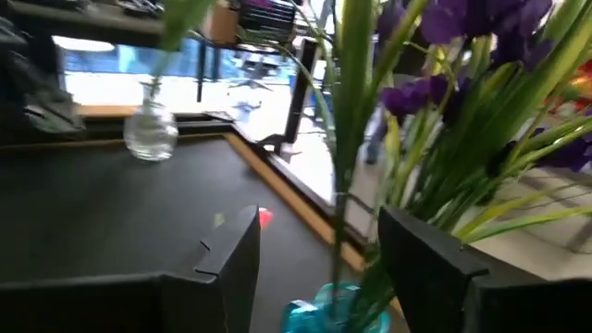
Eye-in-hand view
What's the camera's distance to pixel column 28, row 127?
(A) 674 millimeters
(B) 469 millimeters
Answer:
(B) 469 millimeters
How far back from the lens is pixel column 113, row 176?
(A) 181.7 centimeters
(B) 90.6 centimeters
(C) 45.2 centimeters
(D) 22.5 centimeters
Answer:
(C) 45.2 centimeters
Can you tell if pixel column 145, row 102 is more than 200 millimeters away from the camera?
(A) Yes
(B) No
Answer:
(A) Yes
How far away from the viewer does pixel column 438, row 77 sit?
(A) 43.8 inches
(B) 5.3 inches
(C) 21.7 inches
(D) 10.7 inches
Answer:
(B) 5.3 inches
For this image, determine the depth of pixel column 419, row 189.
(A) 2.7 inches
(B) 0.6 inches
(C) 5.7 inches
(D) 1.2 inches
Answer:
(C) 5.7 inches
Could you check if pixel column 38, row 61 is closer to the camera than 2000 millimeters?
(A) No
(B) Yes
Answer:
(B) Yes
